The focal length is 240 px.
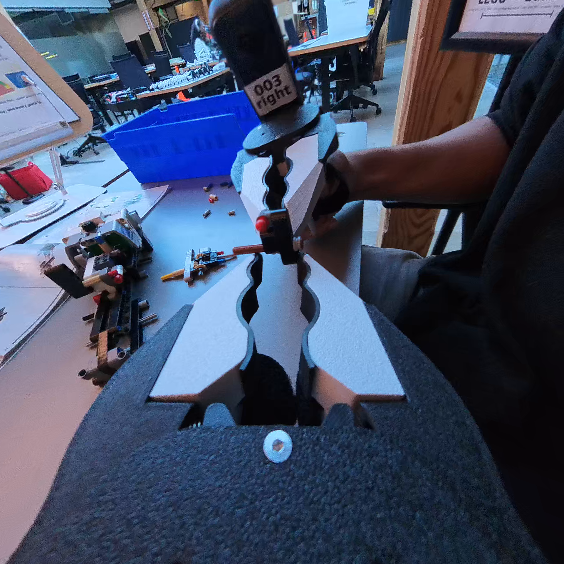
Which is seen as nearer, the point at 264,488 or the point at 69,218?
the point at 264,488

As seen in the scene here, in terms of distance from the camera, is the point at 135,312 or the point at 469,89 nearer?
the point at 135,312

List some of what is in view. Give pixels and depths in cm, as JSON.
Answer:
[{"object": "half-built black Lego chassis", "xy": [112, 274], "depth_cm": 24.3}, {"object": "grey tabletop", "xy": [183, 232], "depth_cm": 36.1}]

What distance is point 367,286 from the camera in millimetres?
404

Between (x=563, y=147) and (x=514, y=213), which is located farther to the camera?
(x=514, y=213)

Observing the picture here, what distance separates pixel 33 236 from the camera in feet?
1.447

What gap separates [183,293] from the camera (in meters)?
0.271

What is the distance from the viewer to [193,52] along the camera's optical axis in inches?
136.43

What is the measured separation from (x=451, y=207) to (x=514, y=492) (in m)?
0.345

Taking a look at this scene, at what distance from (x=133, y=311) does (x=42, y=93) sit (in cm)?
49.5

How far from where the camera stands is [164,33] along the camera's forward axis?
15.527 feet

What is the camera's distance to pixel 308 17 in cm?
474.8

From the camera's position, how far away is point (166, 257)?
324 millimetres

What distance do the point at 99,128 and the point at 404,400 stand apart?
19.973 ft

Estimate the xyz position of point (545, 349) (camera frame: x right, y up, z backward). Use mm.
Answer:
(186, -48, -167)

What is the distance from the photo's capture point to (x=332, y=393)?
68 millimetres

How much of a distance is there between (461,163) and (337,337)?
321 millimetres

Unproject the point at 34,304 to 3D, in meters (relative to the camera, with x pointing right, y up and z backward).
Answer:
(-0.306, -0.028, -0.293)
